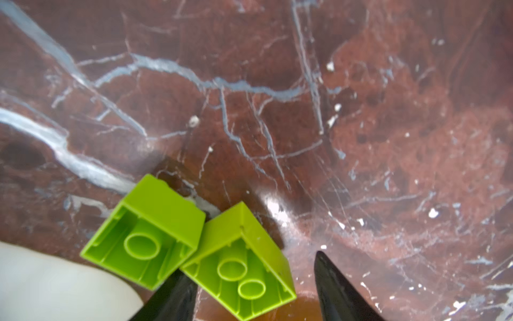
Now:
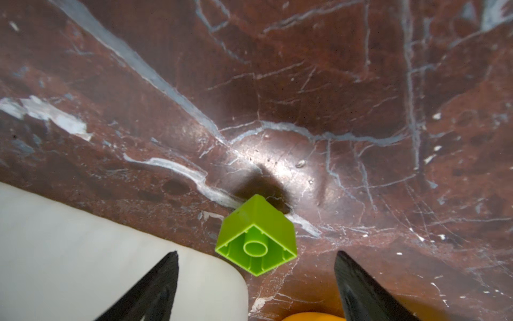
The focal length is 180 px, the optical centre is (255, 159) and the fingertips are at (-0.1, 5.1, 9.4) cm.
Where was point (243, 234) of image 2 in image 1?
[116, 224]
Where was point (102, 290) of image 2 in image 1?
out of view
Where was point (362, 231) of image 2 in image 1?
[279, 218]
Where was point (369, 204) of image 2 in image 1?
[281, 180]
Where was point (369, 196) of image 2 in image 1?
[279, 170]
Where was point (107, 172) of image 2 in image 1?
out of view
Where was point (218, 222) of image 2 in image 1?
[96, 213]
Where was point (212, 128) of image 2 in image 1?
[65, 60]
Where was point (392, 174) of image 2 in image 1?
[299, 139]
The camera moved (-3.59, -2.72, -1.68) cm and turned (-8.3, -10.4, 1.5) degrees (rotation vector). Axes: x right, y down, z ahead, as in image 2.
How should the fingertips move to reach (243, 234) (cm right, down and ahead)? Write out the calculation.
In image 1: (116, 224)
Lens distortion: small
Corrected for the turn = (116, 224) rotated by (8.3, 10.4, -1.5) degrees = (167, 193)
Parallax in x = 167 - 243 = -76 px
Pixels from centre = 167 - 255 = -88 px
Depth = (focal length * move right - pixels from centre * move ahead) / parallax = (180 * (-3.59) - (-88) * (-1.68)) / (-76) = (-646.2 - 147.84) / (-76) = -794.04 / (-76) = 10.4 cm
Right of the camera ≈ -0.7 cm
Down from the camera ≈ 4.1 cm
Offset = (right, down, depth) - fingertips = (-0.7, 4.1, 10.4) - (-0.1, 5.1, 9.4) = (-0.6, -1.0, 1.0) cm
Is that point where the fingertips would close? maybe
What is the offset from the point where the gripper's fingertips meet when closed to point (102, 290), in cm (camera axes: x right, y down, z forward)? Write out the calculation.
In image 1: out of view, so can't triangulate
Depth by eye ≈ 9.5 cm
Right of the camera ≈ -8.1 cm
Down from the camera ≈ 6.5 cm
Offset = (right, down, depth) - fingertips = (-8.1, 6.5, 9.5) - (-0.1, 5.1, 9.4) = (-8.0, 1.4, 0.1) cm
Is that point where the fingertips would close? no
